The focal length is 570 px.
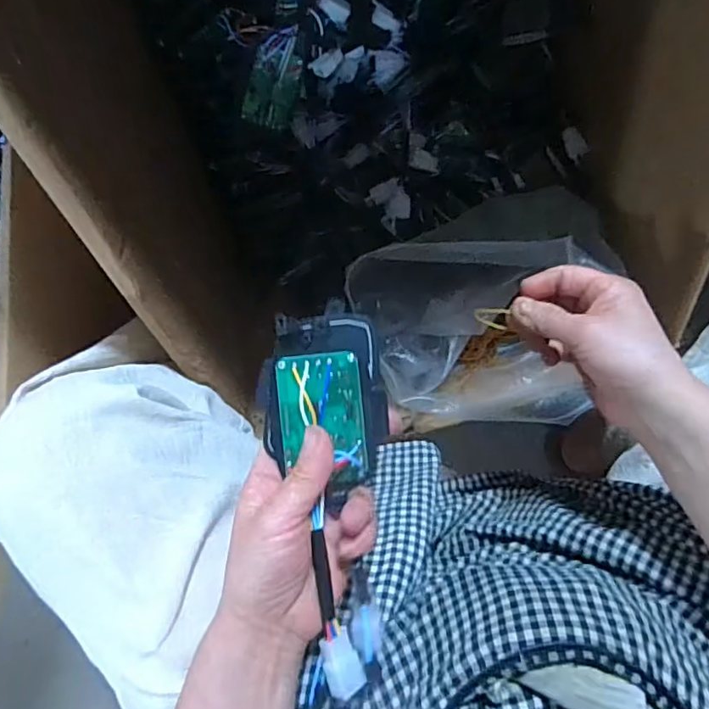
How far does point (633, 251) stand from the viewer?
21.08 inches

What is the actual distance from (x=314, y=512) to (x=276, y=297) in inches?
15.96

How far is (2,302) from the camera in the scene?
1.451ft

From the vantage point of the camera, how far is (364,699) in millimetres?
338

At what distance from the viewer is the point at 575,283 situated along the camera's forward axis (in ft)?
1.267

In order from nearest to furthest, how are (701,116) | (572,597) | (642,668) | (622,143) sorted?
(642,668) → (572,597) → (701,116) → (622,143)

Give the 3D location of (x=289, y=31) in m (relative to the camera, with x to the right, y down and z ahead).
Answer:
(-0.062, -0.309, 0.538)

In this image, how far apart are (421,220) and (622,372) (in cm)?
32.3

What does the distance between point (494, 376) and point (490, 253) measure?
13.6 centimetres

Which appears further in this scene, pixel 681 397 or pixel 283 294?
pixel 283 294

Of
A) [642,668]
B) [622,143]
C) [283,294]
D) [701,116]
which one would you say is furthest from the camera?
[283,294]

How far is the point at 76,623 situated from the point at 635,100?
572 millimetres

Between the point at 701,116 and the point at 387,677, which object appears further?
the point at 701,116

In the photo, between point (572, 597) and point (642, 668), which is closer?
point (642, 668)

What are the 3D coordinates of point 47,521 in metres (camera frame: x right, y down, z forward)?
(-0.182, 0.099, 0.344)

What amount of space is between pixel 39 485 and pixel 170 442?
0.079 m

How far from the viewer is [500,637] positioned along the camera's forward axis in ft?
1.021

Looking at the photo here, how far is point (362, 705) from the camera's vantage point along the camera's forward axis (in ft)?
1.104

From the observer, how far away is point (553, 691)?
299 millimetres

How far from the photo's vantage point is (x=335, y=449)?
33.7 centimetres

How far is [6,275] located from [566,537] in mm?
468

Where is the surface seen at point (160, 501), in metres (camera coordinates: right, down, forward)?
(-0.119, 0.090, 0.356)

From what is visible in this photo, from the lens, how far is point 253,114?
0.588 m
